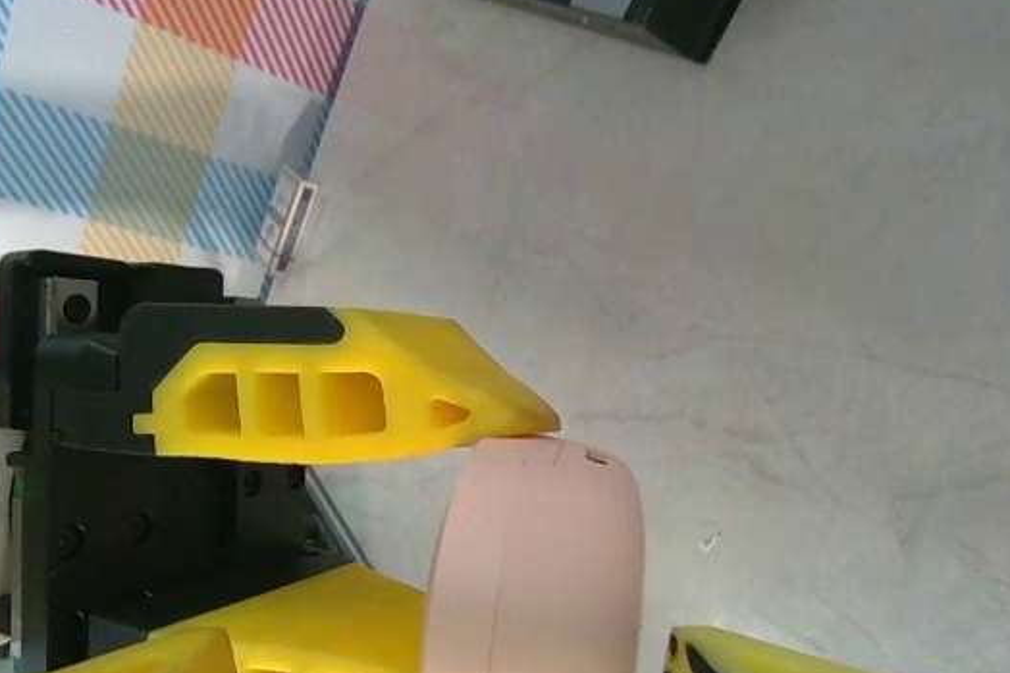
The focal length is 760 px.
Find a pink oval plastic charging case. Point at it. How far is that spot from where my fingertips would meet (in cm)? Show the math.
Where the fingertips would meet: pixel (448, 666), depth ≈ 9.3 cm
Pink oval plastic charging case: pixel (532, 602), depth ≈ 9.6 cm
Ahead = object depth - fingertip depth = 9.6 - 9.3 = 0.3 cm
Right of the fingertips ≈ 1.1 cm
Down from the fingertips ≈ -0.7 cm
Straight-line distance = √(ahead² + right² + down²) = √(0.3² + 1.1² + (-0.7)²) = 1.3 cm
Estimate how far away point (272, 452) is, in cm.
12.2
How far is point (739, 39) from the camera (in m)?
0.322
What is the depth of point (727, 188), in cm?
31.5
